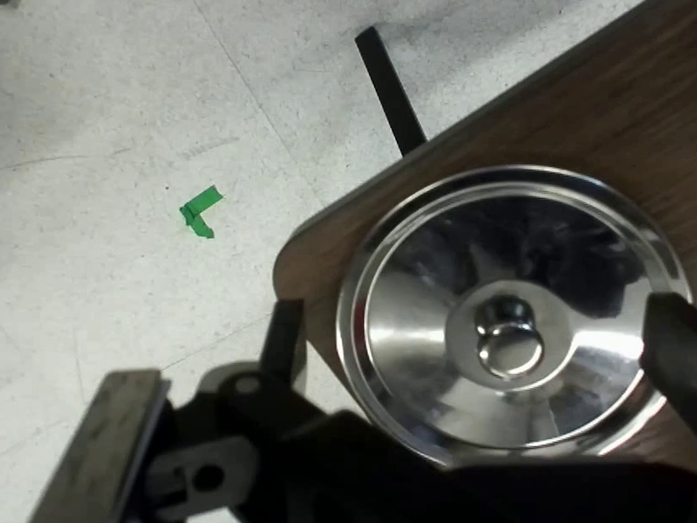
Operator: ok so pixel <667, 169> and pixel <23, 351>, which one is further away from the camera in this shot
Robot: pixel <23, 351>
Operator: depth from camera for pixel <460, 241>
Robot: 173 millimeters
Operator: Not the pixel distance, the real one: how far is pixel <8, 476> from pixel <667, 169>?
Robot: 1423 millimeters
Operator: Which is farther from the spot the photo was taken from, pixel <8, 476> or pixel <398, 121>?
Robot: pixel <8, 476>
Operator: What depth does the camera see pixel <236, 435> at?
Robot: 102 millimeters
